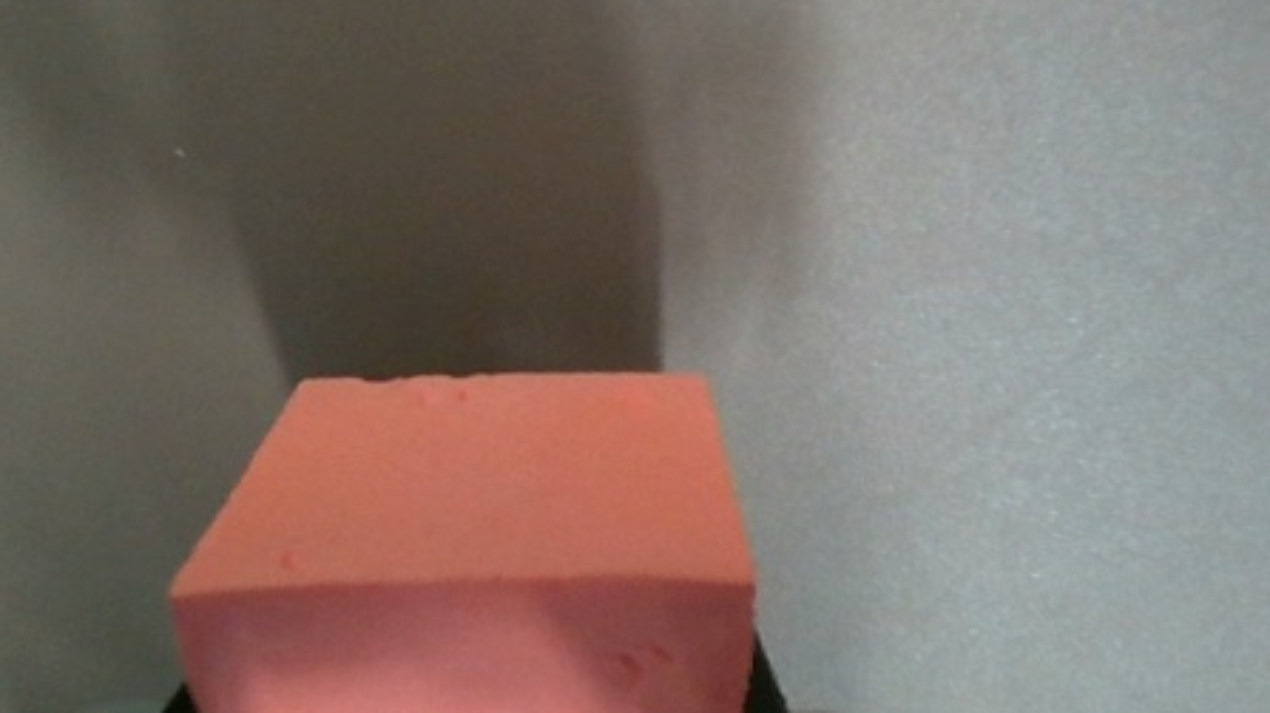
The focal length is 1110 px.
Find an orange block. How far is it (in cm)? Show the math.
Pixel: (467, 595)
Edge pixels: (183, 656), (748, 656)
Span in pixels = 748 − 183 = 565 px
Real span ≈ 5.7 cm
Depth = focal length × real span ÷ span in pixels = 1110 × 5.7 ÷ 565 = 11.2 cm
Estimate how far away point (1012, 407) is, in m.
0.190
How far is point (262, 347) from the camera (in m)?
0.209
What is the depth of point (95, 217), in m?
0.205
